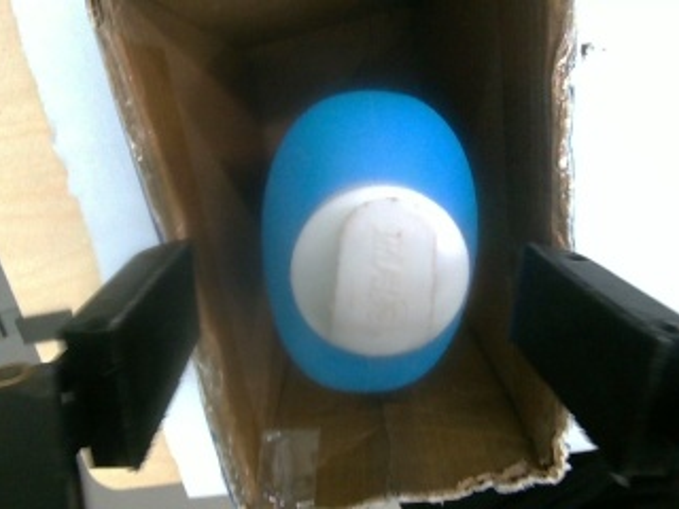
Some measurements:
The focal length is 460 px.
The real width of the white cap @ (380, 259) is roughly 3.2 centimetres.
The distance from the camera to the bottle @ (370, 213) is 7.8 centimetres.
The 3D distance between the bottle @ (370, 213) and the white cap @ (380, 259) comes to 0.8 centimetres.
